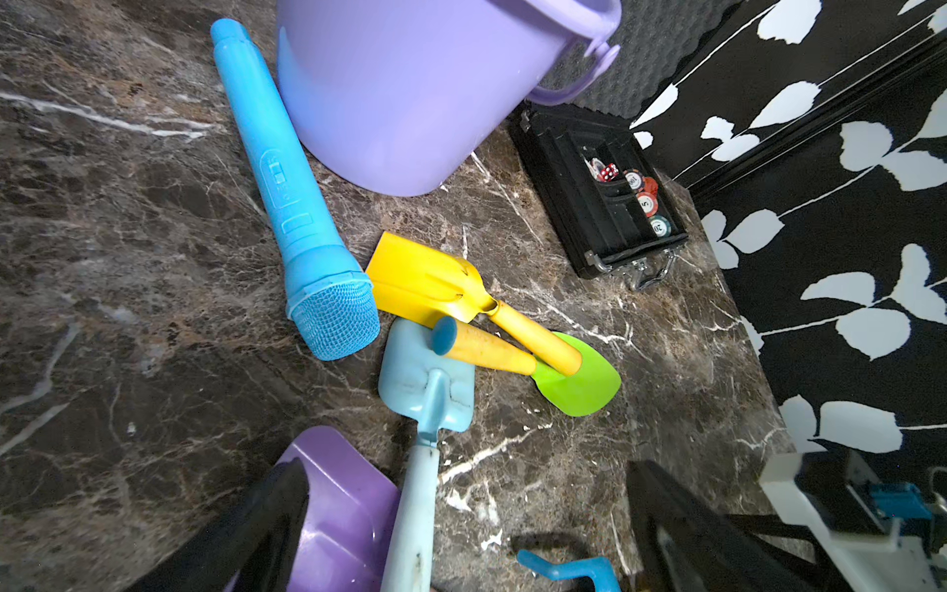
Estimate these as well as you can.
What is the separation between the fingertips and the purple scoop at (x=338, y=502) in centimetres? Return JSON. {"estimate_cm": 11.6}
